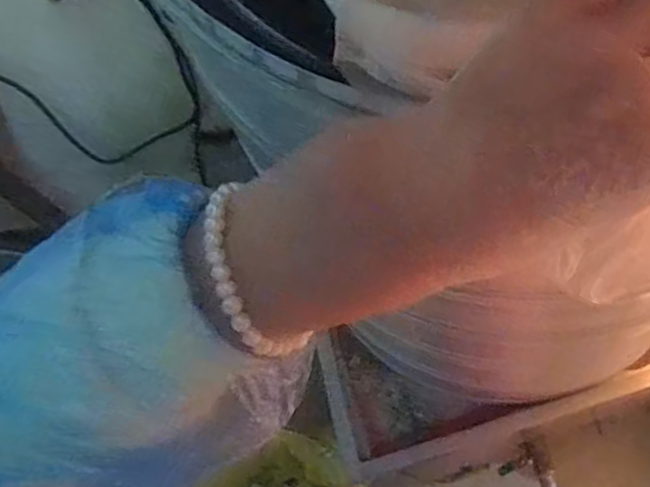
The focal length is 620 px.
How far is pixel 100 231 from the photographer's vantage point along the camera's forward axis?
21.0cm

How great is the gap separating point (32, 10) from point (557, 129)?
1098 millimetres

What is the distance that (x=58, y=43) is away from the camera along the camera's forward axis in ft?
3.757

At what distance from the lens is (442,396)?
78.4 centimetres

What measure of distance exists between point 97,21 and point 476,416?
2.986 feet

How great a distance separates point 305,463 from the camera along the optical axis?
1.213 meters

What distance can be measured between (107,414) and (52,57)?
107.0 cm

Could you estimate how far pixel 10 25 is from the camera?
3.548 feet

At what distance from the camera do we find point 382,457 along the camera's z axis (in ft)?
2.562

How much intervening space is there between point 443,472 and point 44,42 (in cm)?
106.2

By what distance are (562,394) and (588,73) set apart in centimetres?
66.8

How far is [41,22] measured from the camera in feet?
3.630

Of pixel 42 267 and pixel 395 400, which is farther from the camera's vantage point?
pixel 395 400

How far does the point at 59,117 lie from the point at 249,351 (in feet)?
3.689

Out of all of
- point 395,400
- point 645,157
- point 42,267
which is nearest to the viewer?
point 645,157

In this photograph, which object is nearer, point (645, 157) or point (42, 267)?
point (645, 157)

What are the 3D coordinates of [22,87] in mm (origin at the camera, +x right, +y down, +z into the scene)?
(-480, -259, 1148)

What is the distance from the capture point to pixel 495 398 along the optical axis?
755 millimetres

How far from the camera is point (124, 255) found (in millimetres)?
205

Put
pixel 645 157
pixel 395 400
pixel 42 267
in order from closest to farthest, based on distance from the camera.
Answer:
pixel 645 157 → pixel 42 267 → pixel 395 400

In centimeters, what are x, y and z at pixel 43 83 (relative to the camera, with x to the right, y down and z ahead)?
(-45.5, -27.1, 116.5)

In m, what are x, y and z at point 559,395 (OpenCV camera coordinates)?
(0.304, 0.196, 0.758)
